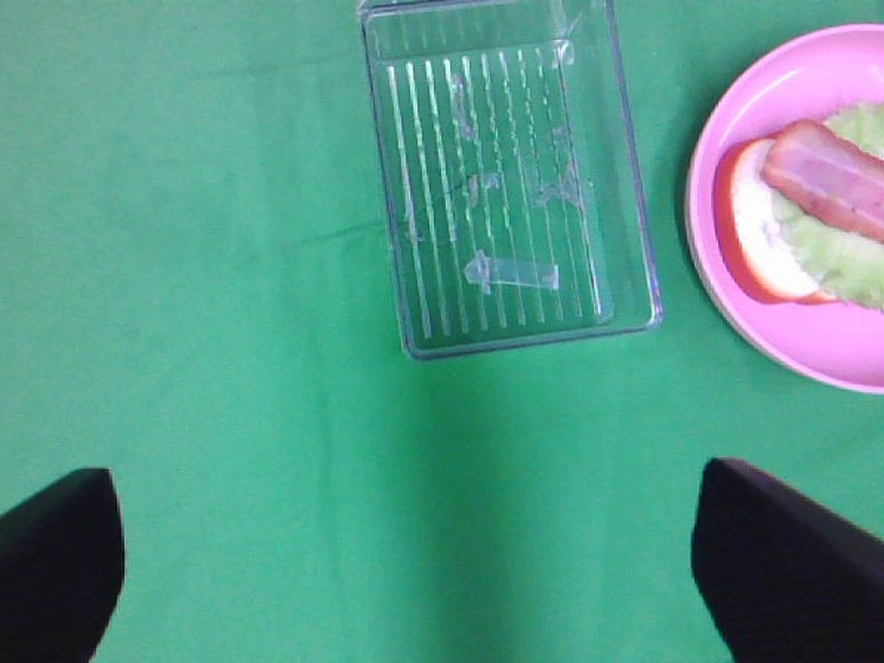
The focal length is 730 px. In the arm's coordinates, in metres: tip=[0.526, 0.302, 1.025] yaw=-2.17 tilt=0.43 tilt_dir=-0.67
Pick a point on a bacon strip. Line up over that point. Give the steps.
Bacon strip: pixel (813, 166)
Spot straight below the gripper: (379, 413)
Gap right in the picture ~ 0.234 m
Gap up in the picture ~ 0.139 m
Picture right, in the arm's axes = (cos(yaw), sin(yaw)) = (cos(-2.17), sin(-2.17)) = (-0.564, -0.826)
Picture up, in the arm's axes = (-sin(yaw), cos(yaw)) = (0.826, -0.564)
Move = gap right * picture right + gap up * picture up = 0.234 * (-0.564, -0.826) + 0.139 * (0.826, -0.564) = (-0.017, -0.272) m
Goal = tip + move = (0.526, 0.302) + (-0.017, -0.272) = (0.509, 0.030) m
Length of the move = sqrt((-0.017)**2 + (-0.272)**2) = 0.273 m
Lined up to begin with (within 0.02 m)? 0.273 >= 0.02, so no
